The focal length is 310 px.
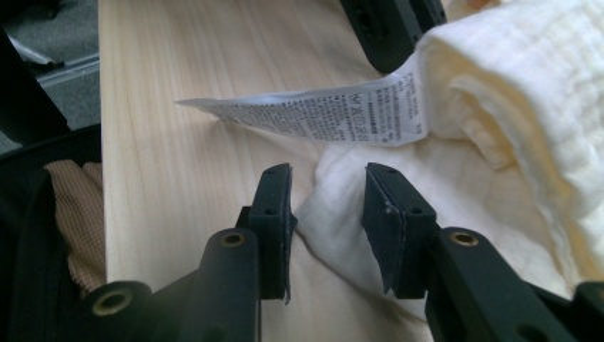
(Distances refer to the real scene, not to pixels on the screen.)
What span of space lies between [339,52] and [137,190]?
11.5cm

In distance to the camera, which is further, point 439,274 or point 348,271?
point 348,271

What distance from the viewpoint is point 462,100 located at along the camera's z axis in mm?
125

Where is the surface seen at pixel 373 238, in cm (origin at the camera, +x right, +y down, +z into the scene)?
(2.1, 2.0, 9.1)

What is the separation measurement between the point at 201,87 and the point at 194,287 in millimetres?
120

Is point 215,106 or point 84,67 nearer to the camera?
point 215,106

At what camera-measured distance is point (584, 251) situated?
0.333ft

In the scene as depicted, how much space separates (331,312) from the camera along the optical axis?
100 mm

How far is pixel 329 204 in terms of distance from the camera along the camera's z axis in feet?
0.385

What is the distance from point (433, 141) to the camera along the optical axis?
0.130m

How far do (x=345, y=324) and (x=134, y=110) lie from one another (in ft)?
0.440

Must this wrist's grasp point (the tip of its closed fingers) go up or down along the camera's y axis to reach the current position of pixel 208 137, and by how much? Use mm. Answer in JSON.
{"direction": "up", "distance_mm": 21}

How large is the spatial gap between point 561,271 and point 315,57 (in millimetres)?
132

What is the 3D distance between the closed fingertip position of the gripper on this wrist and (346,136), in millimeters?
28

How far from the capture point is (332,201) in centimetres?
11.8

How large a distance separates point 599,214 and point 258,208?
0.116 metres

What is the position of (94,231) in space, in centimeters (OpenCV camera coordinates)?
(-13.9, 4.1, 20.6)

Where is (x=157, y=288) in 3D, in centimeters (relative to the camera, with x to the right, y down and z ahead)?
(-5.0, 4.1, 10.8)

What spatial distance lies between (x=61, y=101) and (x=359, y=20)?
4.233 ft

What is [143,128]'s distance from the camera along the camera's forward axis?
14.5 centimetres

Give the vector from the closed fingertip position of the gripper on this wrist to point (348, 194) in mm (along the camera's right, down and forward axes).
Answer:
(9, 3, 7)

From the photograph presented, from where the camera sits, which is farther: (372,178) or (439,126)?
(439,126)

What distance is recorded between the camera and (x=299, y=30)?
0.169 metres

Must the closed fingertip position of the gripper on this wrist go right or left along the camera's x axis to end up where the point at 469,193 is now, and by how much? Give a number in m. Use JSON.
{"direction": "right", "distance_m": 0.053}

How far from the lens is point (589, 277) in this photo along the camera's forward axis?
0.092m

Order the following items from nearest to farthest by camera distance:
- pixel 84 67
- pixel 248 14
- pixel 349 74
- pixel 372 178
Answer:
pixel 372 178 < pixel 349 74 < pixel 248 14 < pixel 84 67

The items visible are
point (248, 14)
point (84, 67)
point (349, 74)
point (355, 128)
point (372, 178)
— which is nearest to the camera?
point (372, 178)
